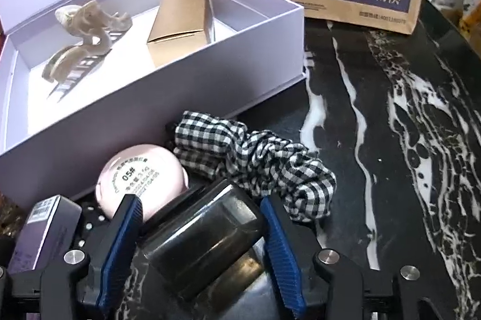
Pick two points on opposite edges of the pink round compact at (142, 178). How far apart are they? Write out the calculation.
Real span ≈ 4.8 cm
Endpoints: (102, 210), (173, 154)
Span in pixels = sqrt((173 - 102)^2 + (210 - 154)^2) = 90 px
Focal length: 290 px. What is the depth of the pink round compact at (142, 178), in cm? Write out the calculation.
Distance = focal length * real span / span in pixels = 290 * 4.8 / 90 = 15.5 cm
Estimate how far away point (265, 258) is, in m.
0.127
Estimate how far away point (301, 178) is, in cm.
12.1
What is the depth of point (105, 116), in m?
0.147
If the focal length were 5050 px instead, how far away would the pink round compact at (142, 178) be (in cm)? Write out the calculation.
Distance = focal length * real span / span in pixels = 5050 * 4.8 / 90 = 269.3 cm
